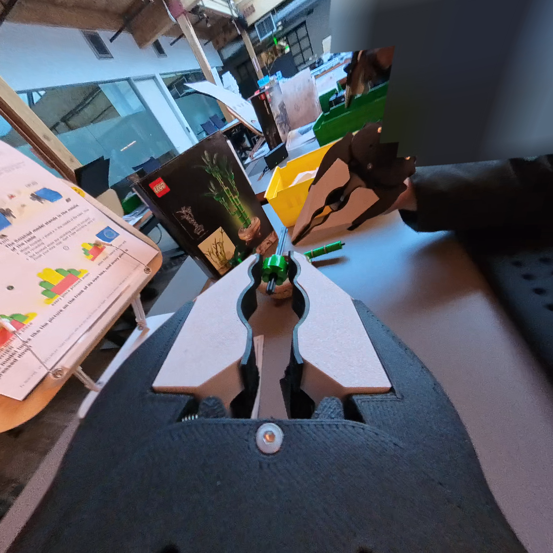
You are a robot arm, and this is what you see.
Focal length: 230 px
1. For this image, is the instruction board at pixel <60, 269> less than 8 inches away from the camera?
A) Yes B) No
B
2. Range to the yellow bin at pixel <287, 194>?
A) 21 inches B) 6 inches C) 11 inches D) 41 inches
A
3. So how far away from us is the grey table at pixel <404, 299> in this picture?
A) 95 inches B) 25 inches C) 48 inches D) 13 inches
D
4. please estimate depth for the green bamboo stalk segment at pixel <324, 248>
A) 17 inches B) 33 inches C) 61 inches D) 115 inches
A
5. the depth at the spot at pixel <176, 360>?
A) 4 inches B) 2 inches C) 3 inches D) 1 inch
C
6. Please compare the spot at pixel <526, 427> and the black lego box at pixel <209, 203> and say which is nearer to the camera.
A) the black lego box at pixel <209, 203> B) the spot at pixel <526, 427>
B
